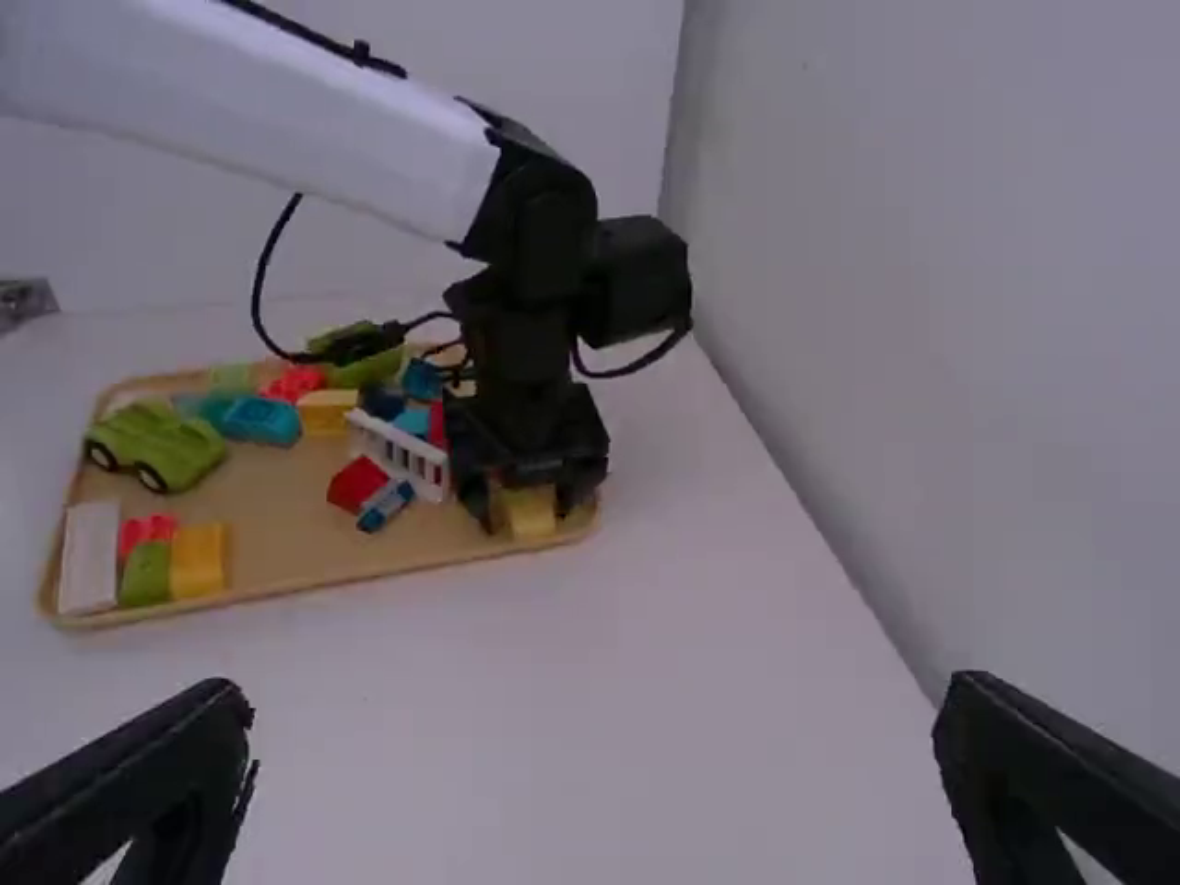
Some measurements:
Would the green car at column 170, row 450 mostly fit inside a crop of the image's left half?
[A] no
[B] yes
B
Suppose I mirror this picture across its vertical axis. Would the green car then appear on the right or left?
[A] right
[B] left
A
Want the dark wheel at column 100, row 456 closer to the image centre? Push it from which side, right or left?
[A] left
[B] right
A
